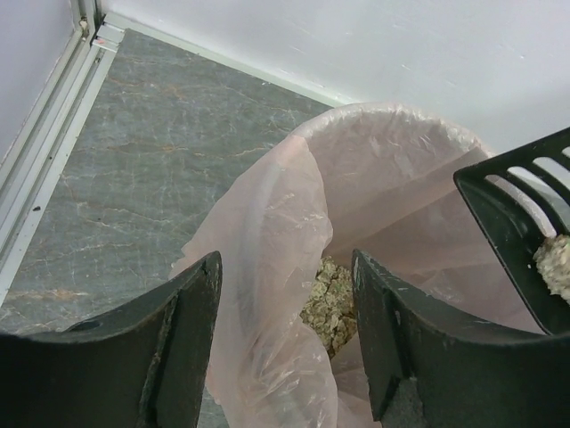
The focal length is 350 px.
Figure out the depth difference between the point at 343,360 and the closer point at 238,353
about 0.229 meters
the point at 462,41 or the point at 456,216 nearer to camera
the point at 456,216
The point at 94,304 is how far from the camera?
about 0.364 meters
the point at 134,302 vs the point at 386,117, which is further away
the point at 386,117
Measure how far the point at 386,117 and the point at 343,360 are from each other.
about 0.265 meters
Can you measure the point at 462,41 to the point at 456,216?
about 0.341 meters
